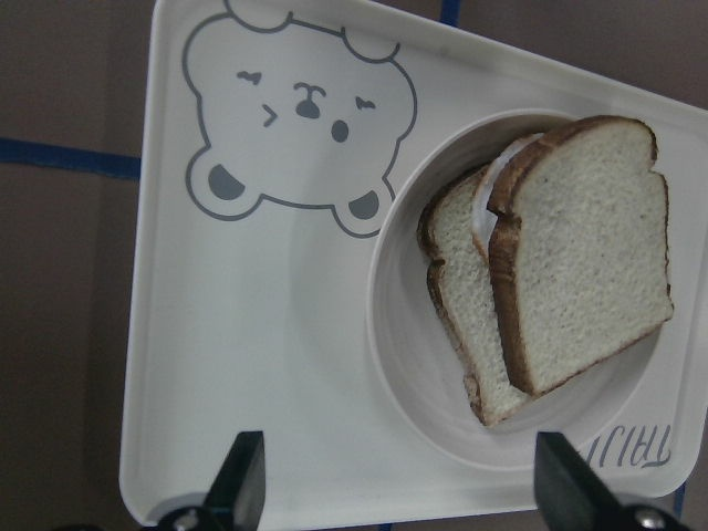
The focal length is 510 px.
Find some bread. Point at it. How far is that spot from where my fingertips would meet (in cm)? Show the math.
Where the fingertips would meet: at (396, 451), depth ~ 16.0 cm
Bread: at (579, 248), depth ~ 26.6 cm
Ahead = object depth - fingertip depth = 26.6 - 16.0 = 10.6 cm
Right of the fingertips ~ 10.3 cm
Down from the fingertips ~ -6.7 cm
Total distance = sqrt(ahead**2 + right**2 + down**2) = sqrt(10.6**2 + 10.3**2 + (-6.7)**2) = 16.2 cm
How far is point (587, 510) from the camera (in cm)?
11.5
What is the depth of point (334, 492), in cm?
28.5
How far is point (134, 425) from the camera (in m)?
0.241
